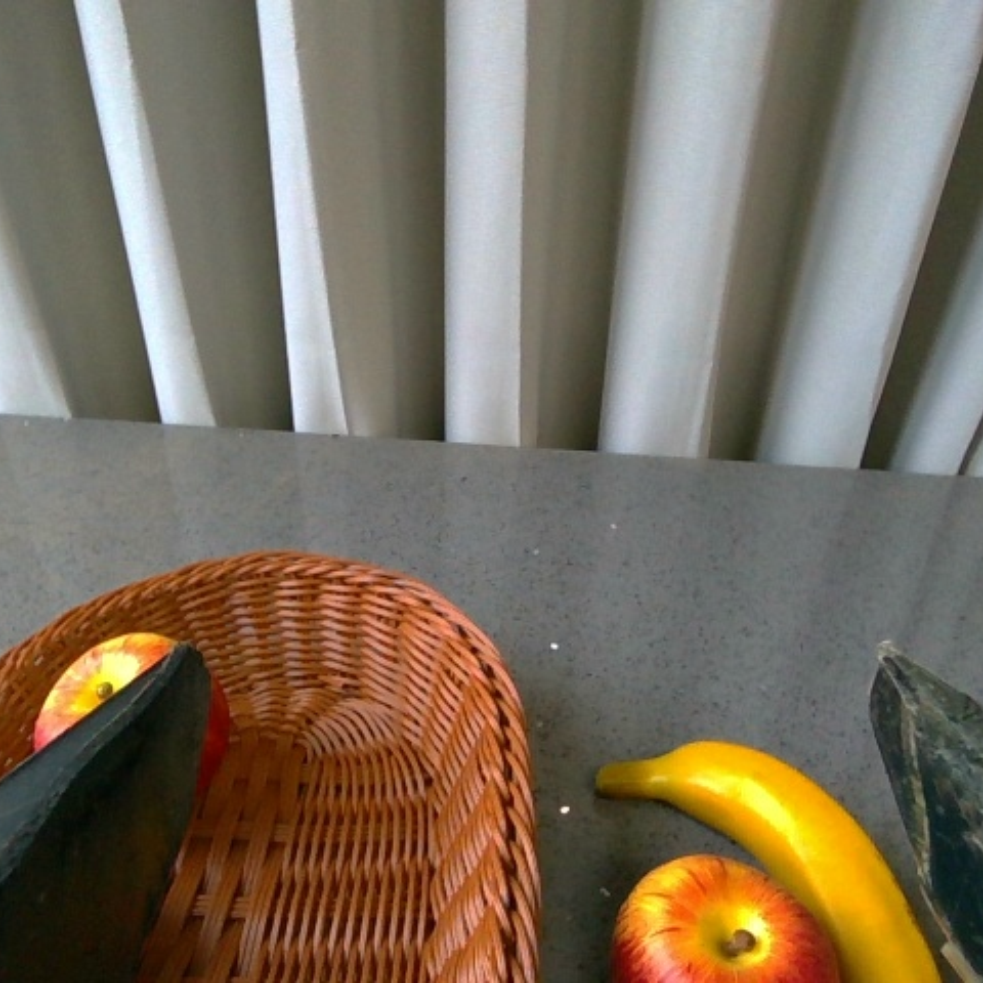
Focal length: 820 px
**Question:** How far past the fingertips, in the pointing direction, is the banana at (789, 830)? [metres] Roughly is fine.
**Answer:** 0.14 m

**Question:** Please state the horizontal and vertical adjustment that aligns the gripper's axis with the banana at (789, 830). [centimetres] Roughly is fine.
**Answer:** Right: 12 cm, down: 21 cm

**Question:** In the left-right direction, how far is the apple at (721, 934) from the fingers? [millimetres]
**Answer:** Right: 78 mm

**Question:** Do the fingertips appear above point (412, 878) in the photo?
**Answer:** Yes

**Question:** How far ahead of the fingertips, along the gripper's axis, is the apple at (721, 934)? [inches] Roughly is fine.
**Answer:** 3 in

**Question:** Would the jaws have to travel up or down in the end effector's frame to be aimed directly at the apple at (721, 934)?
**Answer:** Down

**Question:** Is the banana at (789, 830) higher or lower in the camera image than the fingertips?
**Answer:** Lower

